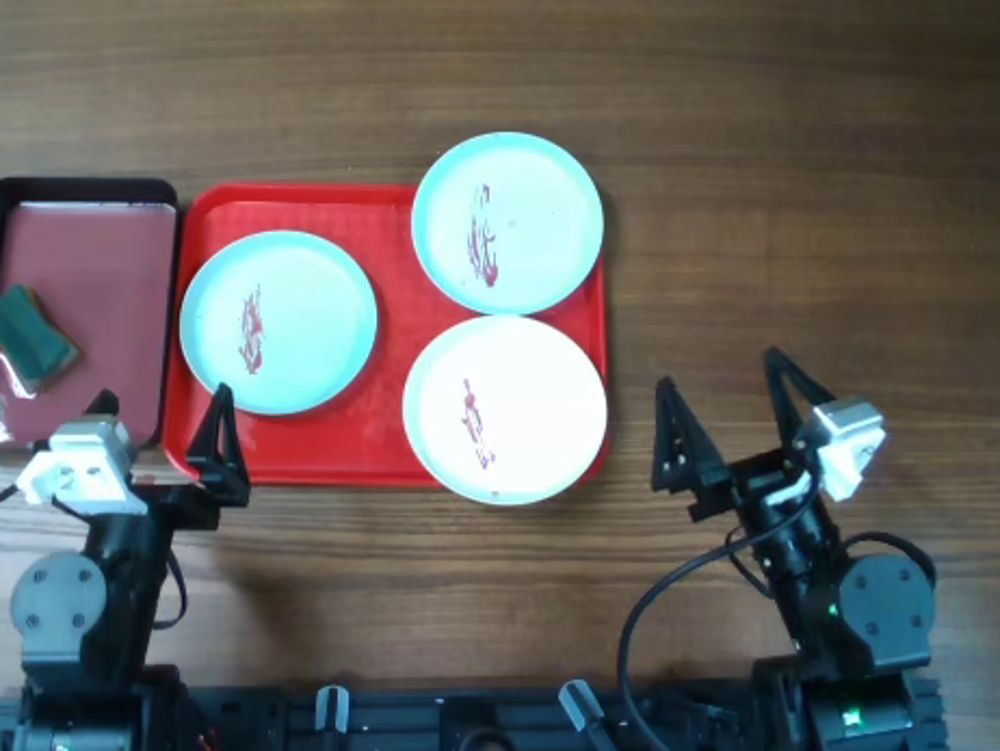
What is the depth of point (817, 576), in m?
0.627
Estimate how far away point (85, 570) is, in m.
0.594
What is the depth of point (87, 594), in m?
0.587
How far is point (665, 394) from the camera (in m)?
0.698
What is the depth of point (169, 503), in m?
0.678
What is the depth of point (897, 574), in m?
0.585
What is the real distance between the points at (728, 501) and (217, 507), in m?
0.362
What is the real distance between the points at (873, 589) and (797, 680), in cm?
9.9
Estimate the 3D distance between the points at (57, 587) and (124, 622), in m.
0.054
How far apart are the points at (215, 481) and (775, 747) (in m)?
0.445
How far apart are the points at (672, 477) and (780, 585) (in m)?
0.100
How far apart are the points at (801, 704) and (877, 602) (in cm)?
10.3
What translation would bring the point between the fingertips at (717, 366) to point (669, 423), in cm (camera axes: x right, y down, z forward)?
-3.9, 4.0, -1.8
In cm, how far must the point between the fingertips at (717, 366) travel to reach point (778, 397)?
5.9
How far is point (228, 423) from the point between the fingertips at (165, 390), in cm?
6.1
